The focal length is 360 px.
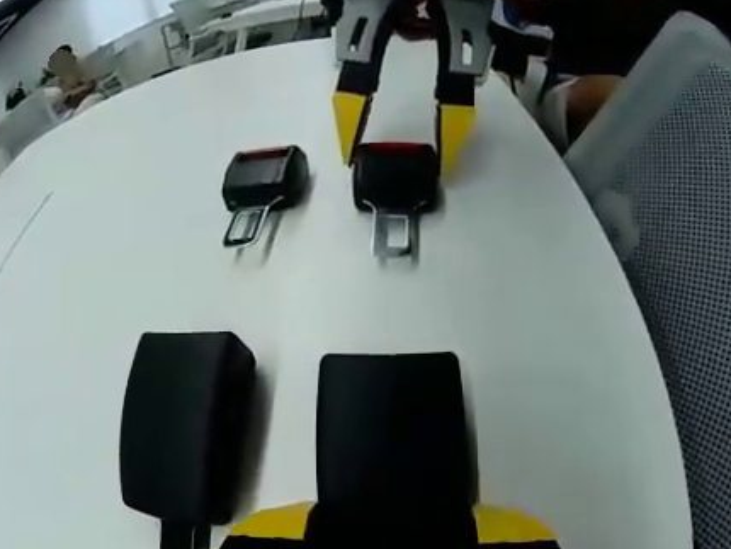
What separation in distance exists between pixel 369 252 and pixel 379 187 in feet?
0.131

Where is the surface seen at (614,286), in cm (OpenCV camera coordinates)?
(14.7, 0.1, 17.7)

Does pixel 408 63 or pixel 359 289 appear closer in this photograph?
pixel 359 289

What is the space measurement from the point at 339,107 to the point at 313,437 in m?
0.189

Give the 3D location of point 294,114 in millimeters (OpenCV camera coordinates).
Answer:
(-69, -158, 324)

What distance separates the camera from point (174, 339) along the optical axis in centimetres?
13.2

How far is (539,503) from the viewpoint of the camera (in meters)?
0.110

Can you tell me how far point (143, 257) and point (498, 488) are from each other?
0.805 feet

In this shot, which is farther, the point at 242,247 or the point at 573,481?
the point at 242,247

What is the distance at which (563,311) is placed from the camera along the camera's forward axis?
0.167 metres

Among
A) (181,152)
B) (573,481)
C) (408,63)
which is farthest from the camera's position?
(408,63)

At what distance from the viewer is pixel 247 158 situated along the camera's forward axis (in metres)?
0.226

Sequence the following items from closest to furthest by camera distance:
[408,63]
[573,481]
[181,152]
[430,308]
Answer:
[573,481]
[430,308]
[181,152]
[408,63]

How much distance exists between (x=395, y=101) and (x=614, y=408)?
322 mm

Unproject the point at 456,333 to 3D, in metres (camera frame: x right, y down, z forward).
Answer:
(0.042, 0.027, 0.163)

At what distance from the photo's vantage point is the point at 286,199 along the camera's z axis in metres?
0.218

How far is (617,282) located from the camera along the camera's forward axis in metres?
0.179

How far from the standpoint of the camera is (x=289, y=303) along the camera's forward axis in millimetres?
179

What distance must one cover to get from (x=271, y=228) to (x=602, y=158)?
0.255 meters

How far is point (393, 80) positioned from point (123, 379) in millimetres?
389

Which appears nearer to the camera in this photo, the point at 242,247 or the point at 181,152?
the point at 242,247

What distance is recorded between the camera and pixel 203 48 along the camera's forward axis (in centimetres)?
186.6

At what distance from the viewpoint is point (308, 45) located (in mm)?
549
